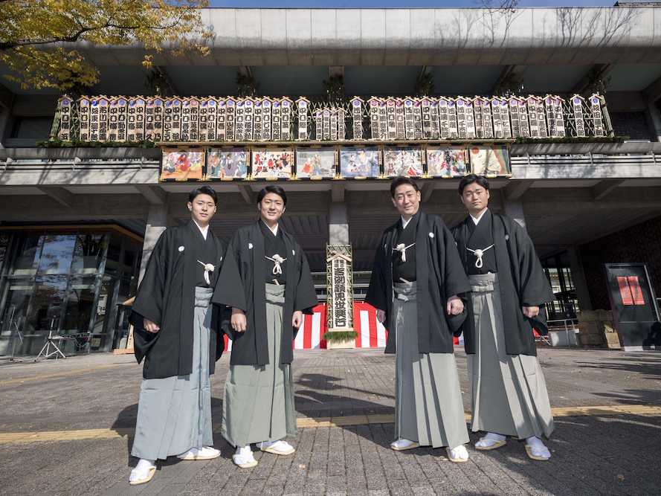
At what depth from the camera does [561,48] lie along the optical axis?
454 inches

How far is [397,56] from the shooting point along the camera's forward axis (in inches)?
471

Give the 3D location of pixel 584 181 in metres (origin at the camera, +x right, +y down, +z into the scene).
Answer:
(8.97, -2.37, 11.69)

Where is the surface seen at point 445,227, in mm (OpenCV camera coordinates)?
(969, -170, 2813)

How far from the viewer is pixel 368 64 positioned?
40.4 ft

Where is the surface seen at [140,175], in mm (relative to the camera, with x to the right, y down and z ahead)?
(-6350, -2437, 11324)

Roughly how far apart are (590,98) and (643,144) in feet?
7.97

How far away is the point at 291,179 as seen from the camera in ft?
36.6

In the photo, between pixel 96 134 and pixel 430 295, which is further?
pixel 96 134

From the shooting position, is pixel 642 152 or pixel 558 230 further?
pixel 558 230

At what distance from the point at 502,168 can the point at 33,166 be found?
15610 millimetres

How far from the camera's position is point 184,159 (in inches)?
443

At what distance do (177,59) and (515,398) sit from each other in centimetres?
1401

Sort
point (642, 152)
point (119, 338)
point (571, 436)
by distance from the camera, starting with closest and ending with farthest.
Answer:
point (571, 436) < point (642, 152) < point (119, 338)

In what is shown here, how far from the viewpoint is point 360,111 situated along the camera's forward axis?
1247cm

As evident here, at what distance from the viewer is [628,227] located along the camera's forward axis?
15413 millimetres

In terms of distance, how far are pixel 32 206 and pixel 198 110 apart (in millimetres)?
7226

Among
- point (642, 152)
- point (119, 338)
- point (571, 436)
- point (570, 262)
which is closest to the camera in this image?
point (571, 436)

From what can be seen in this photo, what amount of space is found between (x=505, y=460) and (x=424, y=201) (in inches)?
433

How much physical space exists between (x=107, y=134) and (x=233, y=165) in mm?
4713

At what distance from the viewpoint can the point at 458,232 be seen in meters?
3.06

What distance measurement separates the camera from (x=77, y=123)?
1211 centimetres

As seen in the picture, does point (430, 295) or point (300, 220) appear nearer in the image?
point (430, 295)
